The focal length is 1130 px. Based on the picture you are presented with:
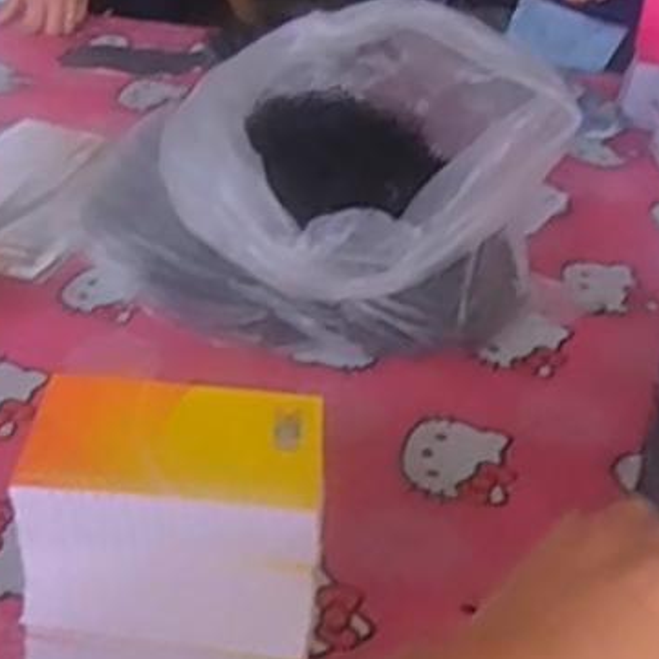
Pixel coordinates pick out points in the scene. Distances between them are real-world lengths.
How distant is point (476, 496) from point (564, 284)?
27.7 centimetres

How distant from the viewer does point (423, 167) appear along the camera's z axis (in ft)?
2.858

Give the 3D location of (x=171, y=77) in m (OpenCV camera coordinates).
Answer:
(-0.178, -0.284, 1.250)

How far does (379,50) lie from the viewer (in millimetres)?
898

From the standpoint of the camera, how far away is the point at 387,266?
2.558ft

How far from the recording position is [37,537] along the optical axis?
49.7 cm

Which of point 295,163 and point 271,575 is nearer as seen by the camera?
point 271,575

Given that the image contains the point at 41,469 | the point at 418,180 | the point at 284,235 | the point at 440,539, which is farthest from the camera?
the point at 418,180

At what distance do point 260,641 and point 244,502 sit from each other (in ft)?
0.280

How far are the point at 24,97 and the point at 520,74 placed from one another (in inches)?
23.98

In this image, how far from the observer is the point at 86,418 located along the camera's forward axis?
517 millimetres

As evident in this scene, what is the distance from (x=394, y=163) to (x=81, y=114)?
1.494 ft

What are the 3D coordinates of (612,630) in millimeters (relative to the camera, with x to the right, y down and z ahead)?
(95, 101, 395)

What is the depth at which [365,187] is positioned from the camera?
847 mm

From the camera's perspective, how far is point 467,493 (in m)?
0.733

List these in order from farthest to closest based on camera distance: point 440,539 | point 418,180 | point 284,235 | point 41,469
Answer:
point 418,180 → point 284,235 → point 440,539 → point 41,469

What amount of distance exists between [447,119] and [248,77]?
0.591 feet

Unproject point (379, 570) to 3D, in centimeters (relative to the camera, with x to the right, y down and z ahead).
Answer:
(2.9, 14.0, 67.1)

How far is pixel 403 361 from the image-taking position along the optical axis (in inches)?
32.95

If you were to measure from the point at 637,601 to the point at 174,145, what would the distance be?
55.1cm

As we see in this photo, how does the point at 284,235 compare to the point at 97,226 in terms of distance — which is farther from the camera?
the point at 97,226

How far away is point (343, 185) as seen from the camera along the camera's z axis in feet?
2.789

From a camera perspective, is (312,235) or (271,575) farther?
(312,235)
